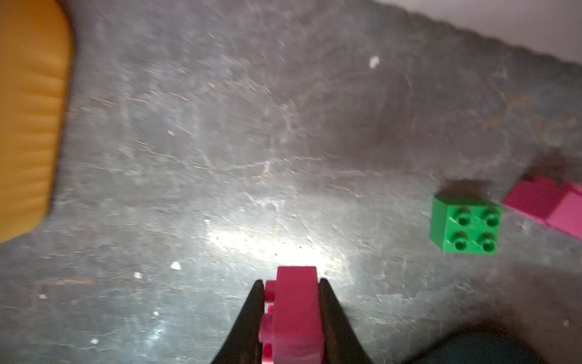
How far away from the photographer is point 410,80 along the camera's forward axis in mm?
142

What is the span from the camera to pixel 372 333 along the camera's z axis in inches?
7.13

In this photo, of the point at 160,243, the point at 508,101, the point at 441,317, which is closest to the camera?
the point at 508,101

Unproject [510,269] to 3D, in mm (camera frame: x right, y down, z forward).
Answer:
(168, 66, 153)

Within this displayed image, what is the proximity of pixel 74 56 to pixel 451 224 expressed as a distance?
329 millimetres

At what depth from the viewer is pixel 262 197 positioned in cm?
17.6

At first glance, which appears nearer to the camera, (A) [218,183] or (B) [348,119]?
(B) [348,119]

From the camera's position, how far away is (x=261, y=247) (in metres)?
0.184

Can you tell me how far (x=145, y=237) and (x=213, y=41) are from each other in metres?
0.182

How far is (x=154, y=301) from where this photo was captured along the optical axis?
216 millimetres

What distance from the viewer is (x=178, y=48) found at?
164 millimetres

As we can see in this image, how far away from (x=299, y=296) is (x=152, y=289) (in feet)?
0.699

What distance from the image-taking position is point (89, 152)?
0.641ft

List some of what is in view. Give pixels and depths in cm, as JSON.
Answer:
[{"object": "table", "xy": [220, 142], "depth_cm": 17.3}, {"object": "pink brick", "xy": [294, 315], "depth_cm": 6.9}, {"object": "green brick", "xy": [464, 228], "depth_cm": 13.5}]

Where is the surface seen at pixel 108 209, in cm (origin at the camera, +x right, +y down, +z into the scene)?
(-17.9, 3.1, 20.4)

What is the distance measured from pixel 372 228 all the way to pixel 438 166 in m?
0.064

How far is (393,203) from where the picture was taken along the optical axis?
15.9 centimetres
